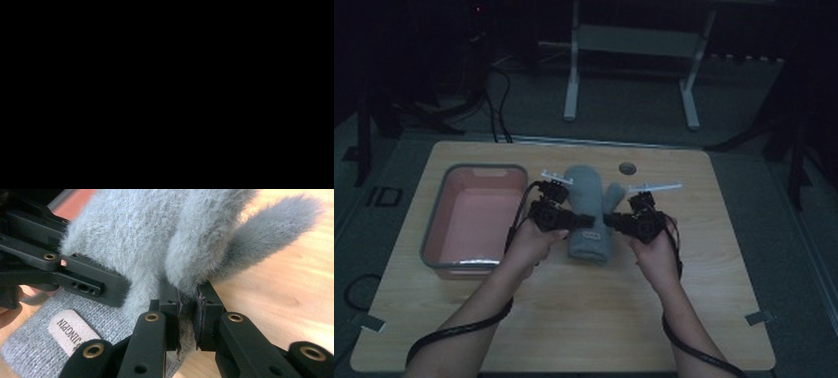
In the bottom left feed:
Where along the depth axis is pixel 321,242, counting from the camera in meters? Number only.
0.217

is pixel 72,202 closer than 0.1 meters to the camera
Reply YES or NO.
NO

how much deeper in the frame is pixel 285,268 than pixel 147,313
In meters, please. Number only.
0.138

How far apart are pixel 147,313 and pixel 202,213 in real space, point to point in meters? Number only.
0.054

